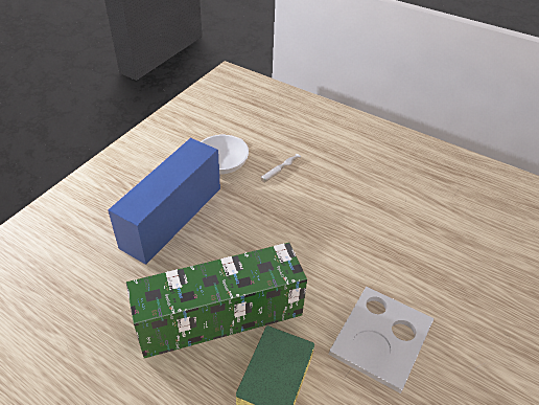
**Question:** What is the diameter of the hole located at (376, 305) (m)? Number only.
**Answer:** 0.028

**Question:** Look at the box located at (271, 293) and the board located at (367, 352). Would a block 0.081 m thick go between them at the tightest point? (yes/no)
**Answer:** No.

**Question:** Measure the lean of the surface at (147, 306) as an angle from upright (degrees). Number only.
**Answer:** 90

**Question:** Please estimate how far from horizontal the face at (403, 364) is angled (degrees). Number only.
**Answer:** 0

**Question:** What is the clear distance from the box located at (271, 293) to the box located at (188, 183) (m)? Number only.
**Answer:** 0.086

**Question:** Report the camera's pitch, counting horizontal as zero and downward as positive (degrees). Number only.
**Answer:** 45

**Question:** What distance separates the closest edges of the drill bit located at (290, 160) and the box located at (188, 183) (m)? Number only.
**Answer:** 0.072

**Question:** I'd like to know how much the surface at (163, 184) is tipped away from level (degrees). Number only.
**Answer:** 0

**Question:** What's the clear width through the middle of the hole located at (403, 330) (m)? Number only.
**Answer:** 0.031

